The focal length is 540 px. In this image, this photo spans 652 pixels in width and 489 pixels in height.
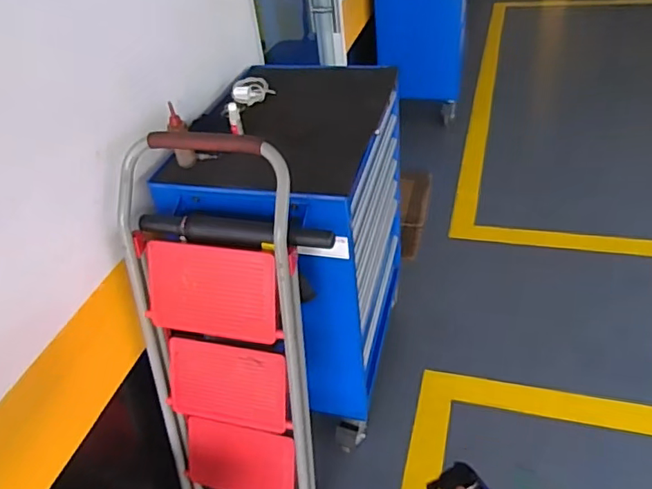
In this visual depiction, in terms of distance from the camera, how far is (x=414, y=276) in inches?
90.29

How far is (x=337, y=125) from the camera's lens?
146.0 cm

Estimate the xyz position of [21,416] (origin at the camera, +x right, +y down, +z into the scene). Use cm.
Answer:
(-53.3, 30.0, 94.4)

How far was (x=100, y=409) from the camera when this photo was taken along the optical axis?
112.5 centimetres

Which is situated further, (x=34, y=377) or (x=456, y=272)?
(x=456, y=272)

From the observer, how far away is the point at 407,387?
2245 millimetres

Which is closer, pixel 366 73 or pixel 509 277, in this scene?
pixel 366 73

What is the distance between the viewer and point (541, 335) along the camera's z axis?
2152 millimetres

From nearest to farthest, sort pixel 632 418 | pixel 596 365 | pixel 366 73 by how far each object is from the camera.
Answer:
1. pixel 366 73
2. pixel 632 418
3. pixel 596 365

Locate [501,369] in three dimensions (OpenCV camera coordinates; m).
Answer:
(0.711, 0.506, 2.184)

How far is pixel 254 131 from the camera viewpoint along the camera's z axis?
1.415 meters

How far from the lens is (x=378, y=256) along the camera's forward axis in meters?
1.533

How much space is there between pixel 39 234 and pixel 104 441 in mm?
486

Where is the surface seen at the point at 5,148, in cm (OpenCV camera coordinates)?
(-54.9, -16.5, 92.7)

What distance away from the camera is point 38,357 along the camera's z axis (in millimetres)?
975

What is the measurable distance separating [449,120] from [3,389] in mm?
2418

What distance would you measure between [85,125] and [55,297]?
338mm

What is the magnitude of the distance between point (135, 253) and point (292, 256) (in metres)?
0.340

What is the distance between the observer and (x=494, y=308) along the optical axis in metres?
2.226

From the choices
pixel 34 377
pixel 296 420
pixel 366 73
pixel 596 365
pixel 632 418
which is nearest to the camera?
pixel 34 377

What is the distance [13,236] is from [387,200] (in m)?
0.960

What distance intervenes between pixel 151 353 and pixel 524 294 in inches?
60.99

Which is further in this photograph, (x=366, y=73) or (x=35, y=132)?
(x=366, y=73)
